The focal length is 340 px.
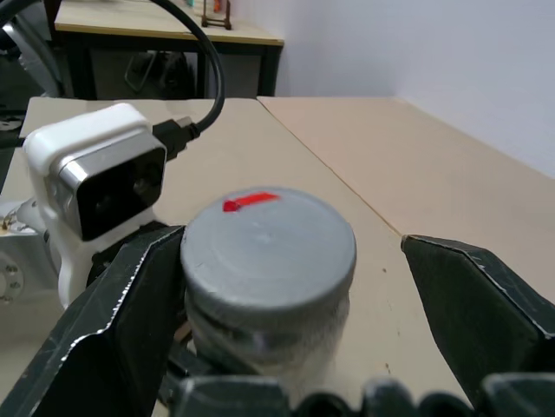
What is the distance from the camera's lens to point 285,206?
0.339ft

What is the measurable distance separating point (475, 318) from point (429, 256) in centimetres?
2.1

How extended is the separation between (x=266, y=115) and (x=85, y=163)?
1.803 ft

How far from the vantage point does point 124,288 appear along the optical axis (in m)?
0.064

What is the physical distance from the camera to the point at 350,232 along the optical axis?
0.099 meters

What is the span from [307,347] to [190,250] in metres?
0.038

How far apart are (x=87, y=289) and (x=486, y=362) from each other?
0.262 ft

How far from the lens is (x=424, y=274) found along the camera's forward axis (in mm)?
91

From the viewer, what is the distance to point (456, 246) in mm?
80

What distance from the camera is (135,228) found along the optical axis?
16.7 centimetres

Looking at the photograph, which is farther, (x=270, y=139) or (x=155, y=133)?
(x=270, y=139)

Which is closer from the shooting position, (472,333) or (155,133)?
(472,333)

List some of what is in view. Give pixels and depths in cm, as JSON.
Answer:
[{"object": "lid", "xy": [266, 248], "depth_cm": 8.9}]

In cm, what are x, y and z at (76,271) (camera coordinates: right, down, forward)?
(-9.2, 3.0, 16.0)

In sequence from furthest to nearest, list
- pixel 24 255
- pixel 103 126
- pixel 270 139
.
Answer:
1. pixel 270 139
2. pixel 24 255
3. pixel 103 126

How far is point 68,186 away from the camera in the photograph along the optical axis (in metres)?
0.124

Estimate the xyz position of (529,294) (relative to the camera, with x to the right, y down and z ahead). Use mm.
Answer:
(48, 16, 64)

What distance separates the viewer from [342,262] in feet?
0.286
